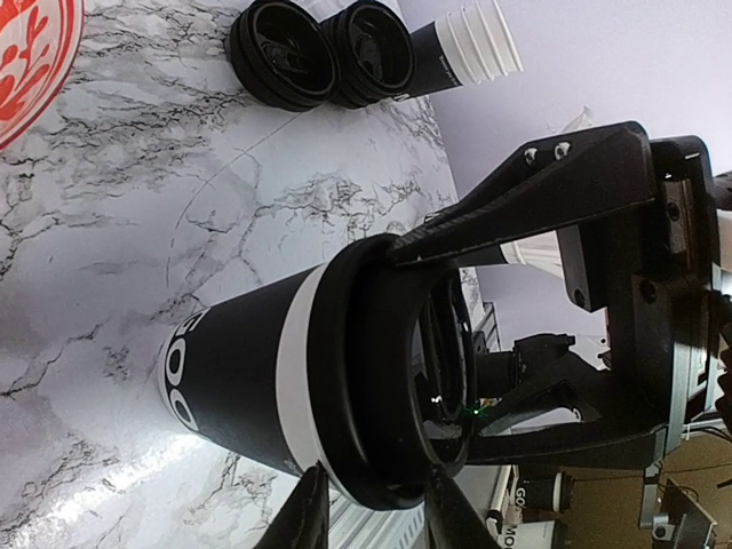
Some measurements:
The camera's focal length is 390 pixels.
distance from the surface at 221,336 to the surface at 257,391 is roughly three centimetres
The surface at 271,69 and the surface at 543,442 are twenty-four centimetres apart.
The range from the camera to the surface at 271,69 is twenty-one centimetres.
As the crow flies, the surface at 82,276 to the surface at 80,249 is one centimetre.
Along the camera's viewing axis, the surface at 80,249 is thirteen centimetres out.
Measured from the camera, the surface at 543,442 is twelve centimetres away.
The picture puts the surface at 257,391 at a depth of ten centimetres.
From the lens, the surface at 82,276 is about thirteen centimetres away.
